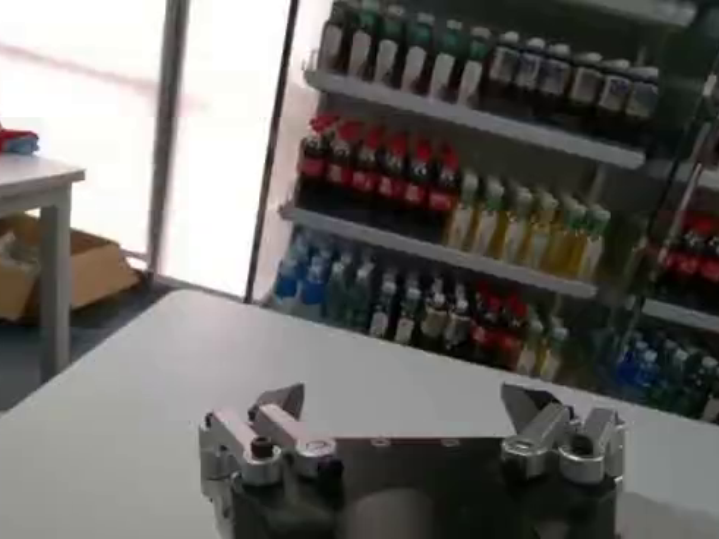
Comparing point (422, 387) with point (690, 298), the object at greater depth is point (690, 298).
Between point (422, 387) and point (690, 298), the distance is 116 cm.
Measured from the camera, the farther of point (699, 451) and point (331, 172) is point (331, 172).
